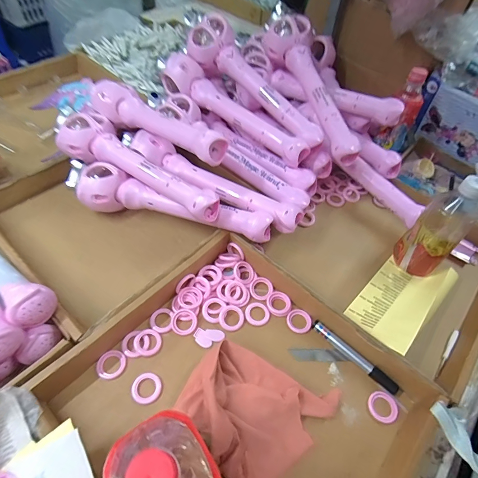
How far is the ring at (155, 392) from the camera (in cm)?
41.5
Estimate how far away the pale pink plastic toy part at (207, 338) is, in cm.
46.0
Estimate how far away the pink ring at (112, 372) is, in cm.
43.1
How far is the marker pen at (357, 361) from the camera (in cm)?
45.5
